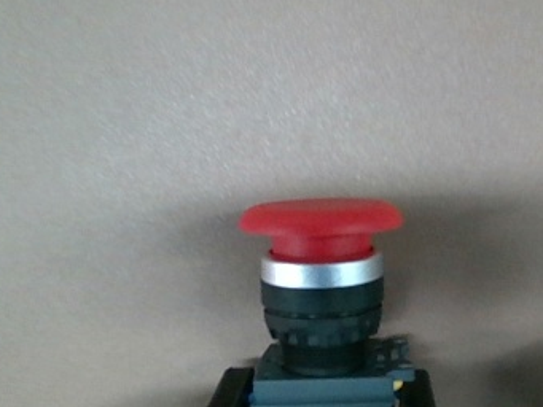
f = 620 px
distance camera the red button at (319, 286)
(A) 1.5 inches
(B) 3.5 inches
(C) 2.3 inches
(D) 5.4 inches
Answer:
(D) 5.4 inches
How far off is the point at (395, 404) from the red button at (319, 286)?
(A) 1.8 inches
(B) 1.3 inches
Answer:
(B) 1.3 inches
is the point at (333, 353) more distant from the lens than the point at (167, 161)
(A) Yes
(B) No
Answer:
(B) No
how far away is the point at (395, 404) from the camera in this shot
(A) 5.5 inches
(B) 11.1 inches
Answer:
(A) 5.5 inches
